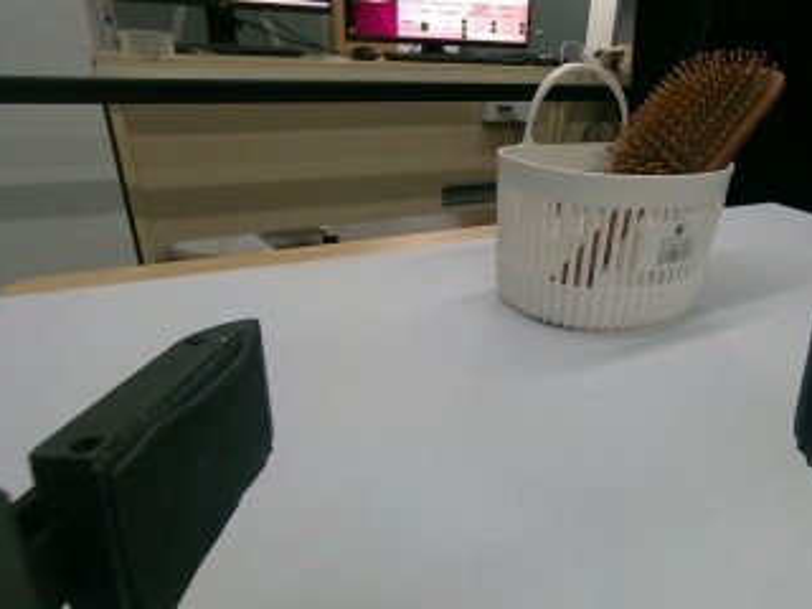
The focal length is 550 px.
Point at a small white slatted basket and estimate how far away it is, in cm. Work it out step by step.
Pixel: (607, 239)
Edges: (498, 171), (713, 231)
Apparent size = √((713 - 498)² + (231 - 171)²) = 223 px
Actual size ≈ 14.1 cm
Depth = focal length × actual size / apparent size = 550 × 14.1 / 223 = 34.8 cm
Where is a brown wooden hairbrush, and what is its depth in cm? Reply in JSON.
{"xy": [694, 115], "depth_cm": 38.1}
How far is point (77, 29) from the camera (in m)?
1.06
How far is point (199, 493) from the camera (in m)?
0.07
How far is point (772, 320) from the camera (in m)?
0.38
